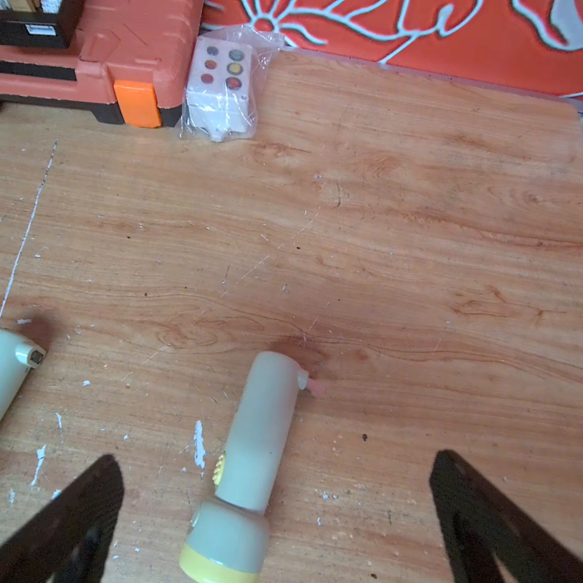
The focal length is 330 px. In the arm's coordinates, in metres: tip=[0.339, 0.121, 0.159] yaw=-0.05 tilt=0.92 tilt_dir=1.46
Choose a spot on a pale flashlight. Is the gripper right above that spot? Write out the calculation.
Pale flashlight: at (260, 429)
Going straight down, the gripper lands at: (263, 463)
Error right in the picture ≈ -0.003 m
Error up in the picture ≈ 0.018 m
Picture right, in the arm's axes = (cos(yaw), sin(yaw)) = (cos(-0.05), sin(-0.05)) = (0.999, -0.050)
Picture up, in the arm's axes = (-sin(yaw), cos(yaw)) = (0.050, 0.999)
Move = error right × picture right + error up × picture up = -0.003 × (0.999, -0.050) + 0.018 × (0.050, 0.999) = (-0.002, 0.018) m
New position = tip + move = (0.339, 0.121) + (-0.002, 0.018) = (0.337, 0.139) m
Length of the move = √((-0.002)² + 0.018²) = 0.018 m
Lined up (within 0.02 m)? 0.018 < 0.02, so yes
